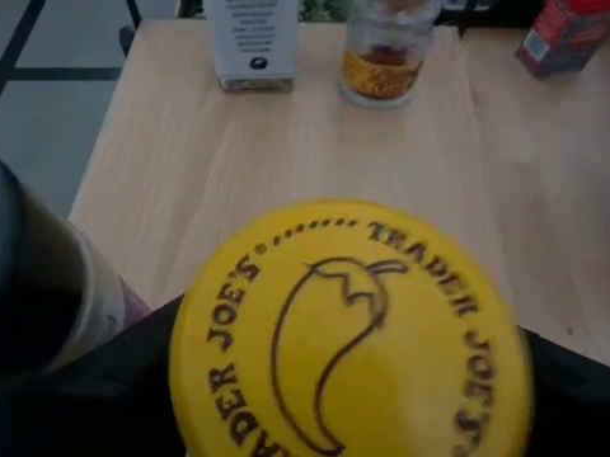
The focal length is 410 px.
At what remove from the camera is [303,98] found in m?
0.207

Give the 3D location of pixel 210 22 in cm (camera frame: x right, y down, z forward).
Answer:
(-4.4, -9.7, 19.0)

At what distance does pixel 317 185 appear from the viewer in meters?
0.181

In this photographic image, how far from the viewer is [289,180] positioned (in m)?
0.182

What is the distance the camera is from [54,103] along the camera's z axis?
1.493 meters

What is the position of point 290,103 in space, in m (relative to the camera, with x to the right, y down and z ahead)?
(-0.008, -0.062, 0.204)

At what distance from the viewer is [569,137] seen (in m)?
0.393

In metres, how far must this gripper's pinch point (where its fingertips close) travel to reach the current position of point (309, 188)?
0.080

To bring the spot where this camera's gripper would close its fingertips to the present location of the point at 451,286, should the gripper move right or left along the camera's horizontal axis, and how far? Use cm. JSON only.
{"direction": "right", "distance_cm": 1.7}

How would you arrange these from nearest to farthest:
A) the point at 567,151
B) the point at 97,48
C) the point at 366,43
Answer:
the point at 366,43
the point at 567,151
the point at 97,48

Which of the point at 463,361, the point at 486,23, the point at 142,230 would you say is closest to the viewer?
the point at 463,361

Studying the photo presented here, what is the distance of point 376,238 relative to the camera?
2.40 inches

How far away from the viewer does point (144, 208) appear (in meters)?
0.172

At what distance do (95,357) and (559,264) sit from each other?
13.88 inches

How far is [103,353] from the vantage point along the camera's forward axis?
0.065m

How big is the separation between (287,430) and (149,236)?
132mm

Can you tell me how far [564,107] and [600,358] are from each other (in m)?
0.242

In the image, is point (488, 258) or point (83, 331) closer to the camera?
point (83, 331)

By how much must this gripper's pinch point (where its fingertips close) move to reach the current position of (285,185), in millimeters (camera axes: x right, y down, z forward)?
(-12, -39, 71)

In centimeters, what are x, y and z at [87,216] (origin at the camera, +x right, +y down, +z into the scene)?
(-9.3, -0.5, 16.9)

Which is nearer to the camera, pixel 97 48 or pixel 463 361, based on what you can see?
pixel 463 361

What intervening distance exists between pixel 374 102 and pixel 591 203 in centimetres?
25.9

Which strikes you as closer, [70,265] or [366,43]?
[70,265]

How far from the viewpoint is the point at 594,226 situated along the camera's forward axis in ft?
1.141

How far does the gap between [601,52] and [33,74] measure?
183.6cm

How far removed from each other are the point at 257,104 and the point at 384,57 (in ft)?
0.209

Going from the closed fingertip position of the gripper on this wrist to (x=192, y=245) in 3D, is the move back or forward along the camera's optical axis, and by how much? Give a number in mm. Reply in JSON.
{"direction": "forward", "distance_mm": 55}
